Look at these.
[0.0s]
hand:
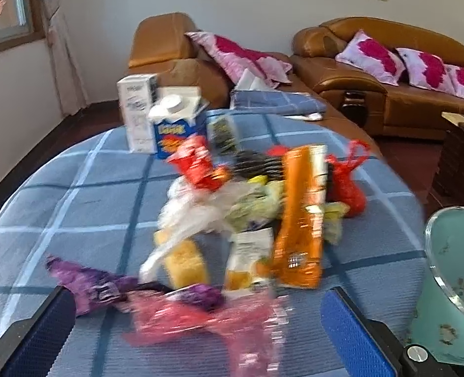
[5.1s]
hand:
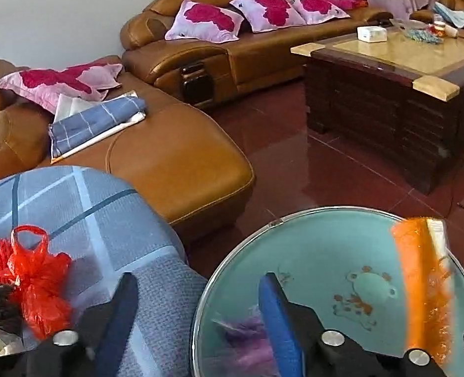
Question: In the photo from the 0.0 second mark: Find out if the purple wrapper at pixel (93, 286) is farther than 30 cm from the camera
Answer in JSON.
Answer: {"value": false}

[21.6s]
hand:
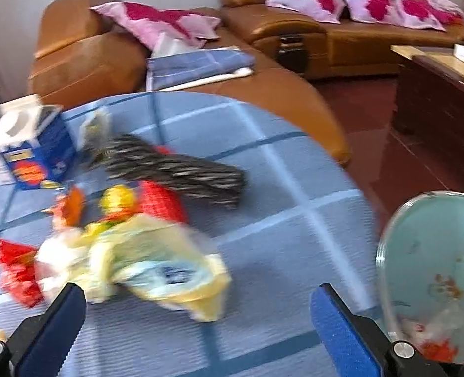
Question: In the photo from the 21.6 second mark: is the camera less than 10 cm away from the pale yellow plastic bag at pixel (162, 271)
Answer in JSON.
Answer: {"value": false}

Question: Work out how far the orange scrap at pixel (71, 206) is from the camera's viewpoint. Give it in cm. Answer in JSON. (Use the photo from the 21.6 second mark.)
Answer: {"value_cm": 26.7}

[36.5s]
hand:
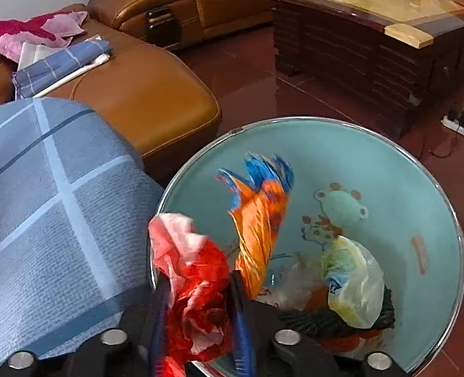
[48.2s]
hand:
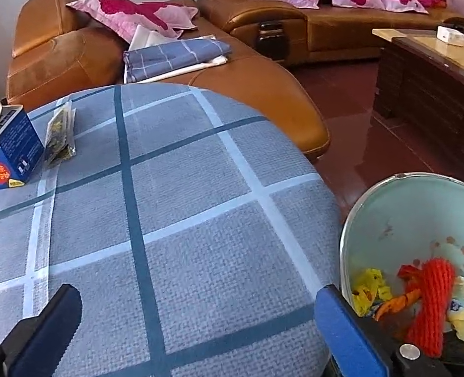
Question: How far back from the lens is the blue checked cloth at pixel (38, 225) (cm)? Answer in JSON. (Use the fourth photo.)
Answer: {"value_cm": 19.3}

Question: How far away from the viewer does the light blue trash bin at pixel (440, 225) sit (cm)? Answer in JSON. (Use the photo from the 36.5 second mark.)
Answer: {"value_cm": 19.0}

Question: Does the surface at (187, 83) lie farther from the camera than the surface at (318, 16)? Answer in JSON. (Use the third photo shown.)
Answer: {"value": false}

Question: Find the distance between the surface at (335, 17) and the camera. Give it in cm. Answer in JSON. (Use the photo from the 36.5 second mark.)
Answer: {"value_cm": 102.2}

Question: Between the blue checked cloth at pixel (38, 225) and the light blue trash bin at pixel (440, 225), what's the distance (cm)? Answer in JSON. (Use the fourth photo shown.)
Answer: {"value_cm": 30.0}

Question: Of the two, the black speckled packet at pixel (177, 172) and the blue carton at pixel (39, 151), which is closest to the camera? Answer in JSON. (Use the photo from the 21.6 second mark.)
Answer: {"value": "black speckled packet"}

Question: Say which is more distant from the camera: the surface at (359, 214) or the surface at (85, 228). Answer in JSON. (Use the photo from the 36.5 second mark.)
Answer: {"value": "surface at (359, 214)"}

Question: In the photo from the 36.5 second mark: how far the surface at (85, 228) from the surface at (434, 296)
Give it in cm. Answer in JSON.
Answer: {"value_cm": 25.0}

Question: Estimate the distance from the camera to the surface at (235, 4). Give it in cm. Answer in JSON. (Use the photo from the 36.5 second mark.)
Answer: {"value_cm": 171.5}

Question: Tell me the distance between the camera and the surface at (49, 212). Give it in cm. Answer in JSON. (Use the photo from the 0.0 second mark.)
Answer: {"value_cm": 36.4}

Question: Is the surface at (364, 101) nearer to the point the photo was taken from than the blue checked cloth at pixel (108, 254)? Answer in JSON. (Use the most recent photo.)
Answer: {"value": false}

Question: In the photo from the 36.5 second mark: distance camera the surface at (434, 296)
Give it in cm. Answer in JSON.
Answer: {"value_cm": 17.7}

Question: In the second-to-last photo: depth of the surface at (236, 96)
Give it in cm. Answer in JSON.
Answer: {"value_cm": 141.7}

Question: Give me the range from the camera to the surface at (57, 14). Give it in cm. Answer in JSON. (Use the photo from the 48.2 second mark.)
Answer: {"value_cm": 101.5}

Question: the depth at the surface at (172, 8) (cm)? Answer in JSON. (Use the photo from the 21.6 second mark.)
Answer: {"value_cm": 216.9}

